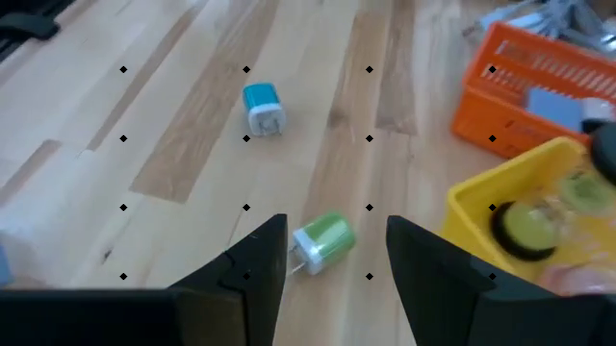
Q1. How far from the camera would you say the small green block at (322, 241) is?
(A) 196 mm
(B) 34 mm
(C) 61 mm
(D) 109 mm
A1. A

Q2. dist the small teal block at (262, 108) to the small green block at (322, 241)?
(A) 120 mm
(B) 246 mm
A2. A

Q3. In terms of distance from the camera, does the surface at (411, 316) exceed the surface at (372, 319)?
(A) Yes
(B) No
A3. B

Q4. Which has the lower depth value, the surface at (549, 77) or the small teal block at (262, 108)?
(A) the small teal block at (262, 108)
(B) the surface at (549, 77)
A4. A

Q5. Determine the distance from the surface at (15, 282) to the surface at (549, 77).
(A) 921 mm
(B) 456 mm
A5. B

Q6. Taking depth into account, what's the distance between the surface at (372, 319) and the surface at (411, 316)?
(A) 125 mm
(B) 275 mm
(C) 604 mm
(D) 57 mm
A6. A

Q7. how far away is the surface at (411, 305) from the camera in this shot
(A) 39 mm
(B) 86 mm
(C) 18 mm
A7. B

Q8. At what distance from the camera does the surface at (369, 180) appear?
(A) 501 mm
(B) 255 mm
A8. B

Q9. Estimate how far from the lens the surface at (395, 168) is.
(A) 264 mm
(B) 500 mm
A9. A

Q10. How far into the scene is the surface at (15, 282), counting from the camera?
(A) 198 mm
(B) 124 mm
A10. A

